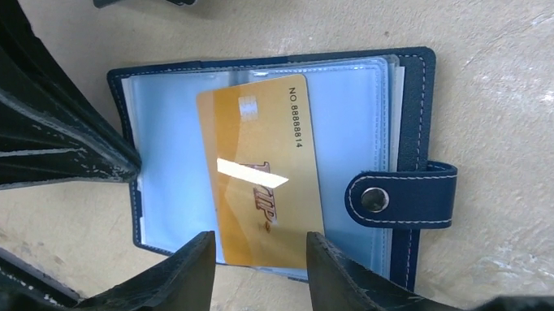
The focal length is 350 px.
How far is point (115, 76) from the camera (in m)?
0.189
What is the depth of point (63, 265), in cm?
25.6
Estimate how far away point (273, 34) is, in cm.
15.6
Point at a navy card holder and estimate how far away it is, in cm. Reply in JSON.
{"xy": [400, 196], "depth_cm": 13.2}
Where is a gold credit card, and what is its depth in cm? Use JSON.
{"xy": [262, 167], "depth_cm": 16.2}
